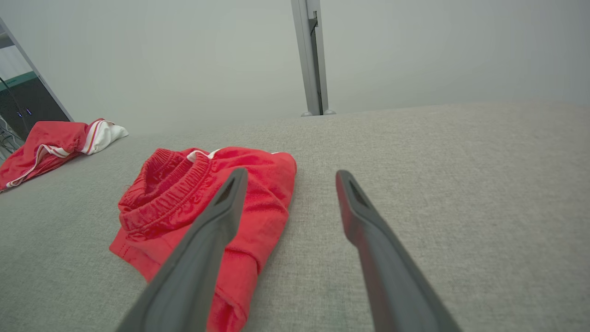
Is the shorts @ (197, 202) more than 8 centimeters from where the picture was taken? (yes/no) Yes
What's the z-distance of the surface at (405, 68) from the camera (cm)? Approximately 56.4 centimeters
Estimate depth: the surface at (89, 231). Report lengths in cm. Approximately 23.9 centimeters
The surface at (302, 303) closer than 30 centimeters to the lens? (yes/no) Yes
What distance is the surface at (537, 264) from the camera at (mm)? Approximately 139 millimeters
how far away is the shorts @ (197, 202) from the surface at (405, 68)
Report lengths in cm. Approximately 59.4 centimeters
